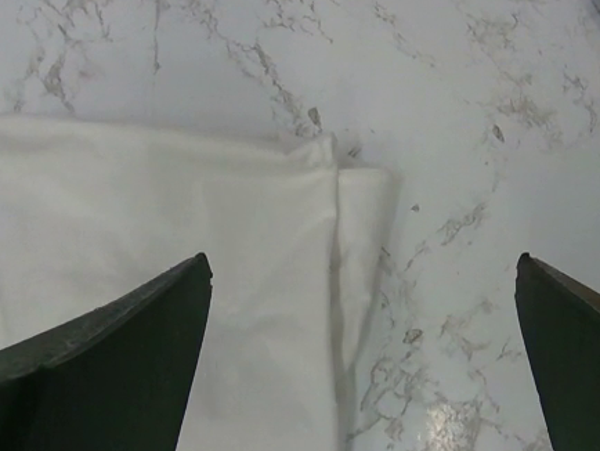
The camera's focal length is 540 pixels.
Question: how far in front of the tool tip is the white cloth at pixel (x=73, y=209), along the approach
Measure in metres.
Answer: 0.123

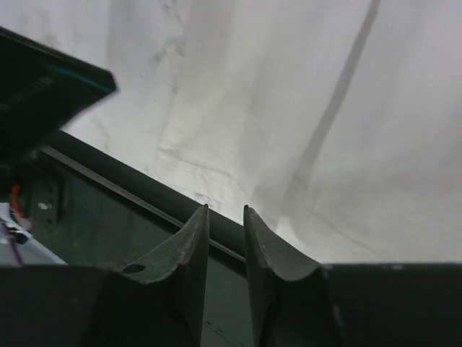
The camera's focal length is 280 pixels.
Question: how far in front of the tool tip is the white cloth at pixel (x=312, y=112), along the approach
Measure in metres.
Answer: 0.059

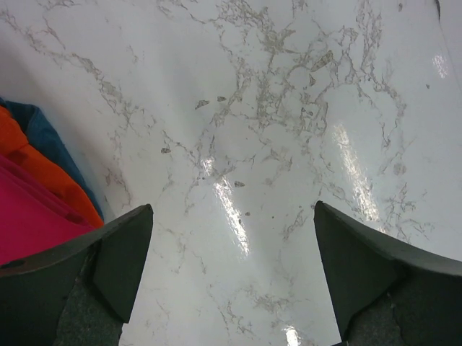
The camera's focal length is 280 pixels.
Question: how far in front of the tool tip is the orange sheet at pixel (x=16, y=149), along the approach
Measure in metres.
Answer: 0.098

